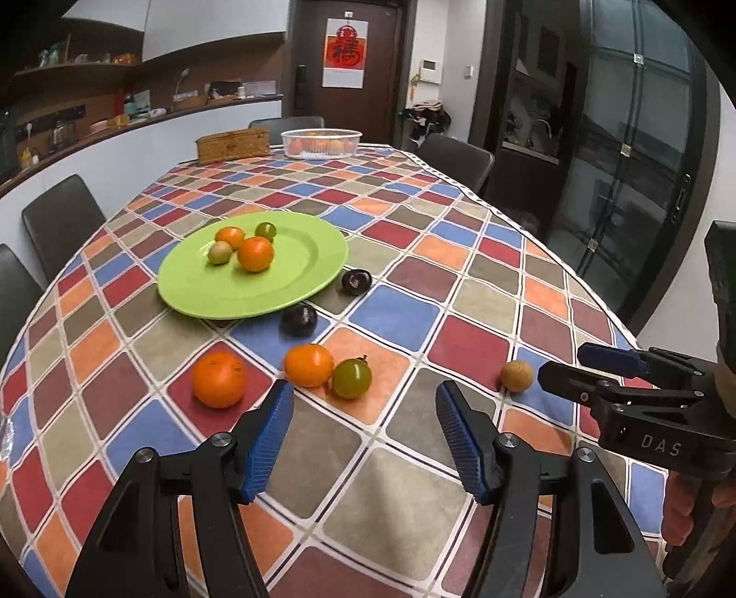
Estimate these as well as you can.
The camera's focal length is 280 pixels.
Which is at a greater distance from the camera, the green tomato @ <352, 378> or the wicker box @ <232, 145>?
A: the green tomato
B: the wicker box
B
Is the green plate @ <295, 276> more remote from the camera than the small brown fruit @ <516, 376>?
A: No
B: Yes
B
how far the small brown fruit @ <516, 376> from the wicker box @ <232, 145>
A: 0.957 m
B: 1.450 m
A
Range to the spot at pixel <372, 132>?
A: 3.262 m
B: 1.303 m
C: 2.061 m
C
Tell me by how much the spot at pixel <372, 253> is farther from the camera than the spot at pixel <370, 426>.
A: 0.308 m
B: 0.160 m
B
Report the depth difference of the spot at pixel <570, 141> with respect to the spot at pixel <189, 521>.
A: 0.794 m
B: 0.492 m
A
